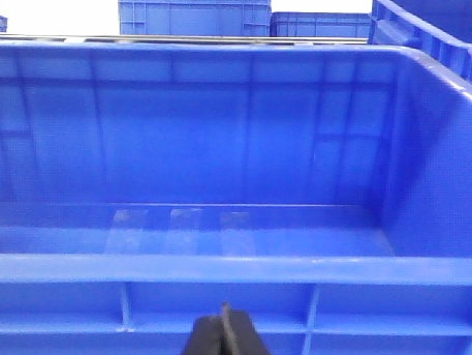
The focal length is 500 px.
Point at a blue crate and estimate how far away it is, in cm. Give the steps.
Pixel: (148, 12)
Endpoints: (118, 12), (269, 14)
Size in the image = √((269 - 118)² + (14 - 12)²) = 151 px
Physical size ≈ 34.3 cm
Distance = focal length × physical size / size in the image = 500 × 34.3 / 151 = 113.6 cm
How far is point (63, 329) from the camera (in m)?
0.177
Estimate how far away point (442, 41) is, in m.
0.451
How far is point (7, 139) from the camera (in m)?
0.459
